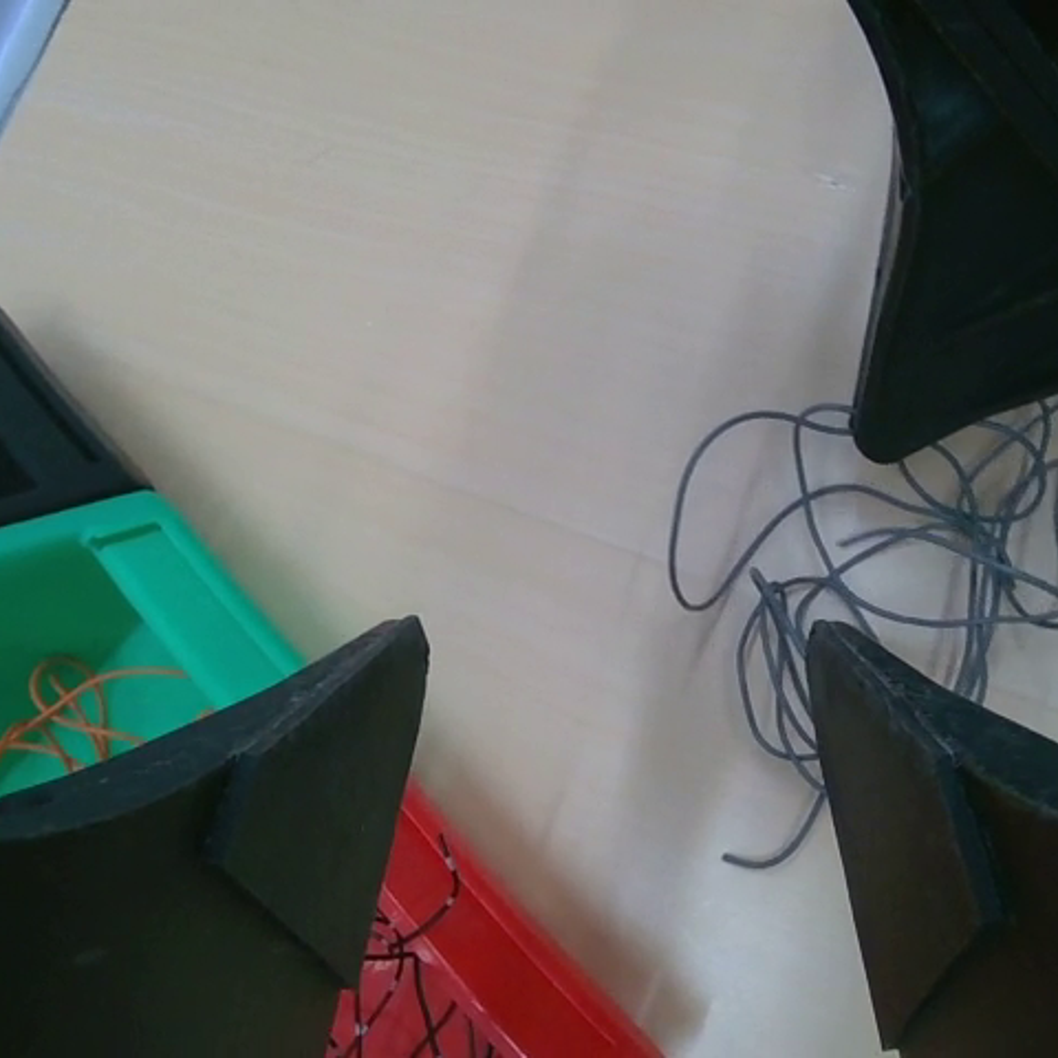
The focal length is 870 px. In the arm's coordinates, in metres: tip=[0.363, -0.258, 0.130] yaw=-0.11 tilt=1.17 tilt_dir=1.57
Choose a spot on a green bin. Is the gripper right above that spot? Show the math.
Green bin: pixel (146, 578)
Where the gripper would land: (731, 692)
Error right in the image ≈ -0.172 m
Error up in the image ≈ 0.035 m
Image right, in the arm's axes = (cos(yaw), sin(yaw)) = (cos(-0.11), sin(-0.11)) = (0.994, -0.110)
Image up, in the arm's axes = (-sin(yaw), cos(yaw)) = (0.110, 0.994)
Move = error right × image right + error up × image up = -0.172 × (0.994, -0.110) + 0.035 × (0.110, 0.994) = (-0.167, 0.054) m
New position = tip + move = (0.363, -0.258) + (-0.167, 0.054) = (0.196, -0.204) m
Length of the move = √((-0.167)² + 0.054²) = 0.176 m
Lined up (within 0.02 m)? 0.176 ≥ 0.02, so no
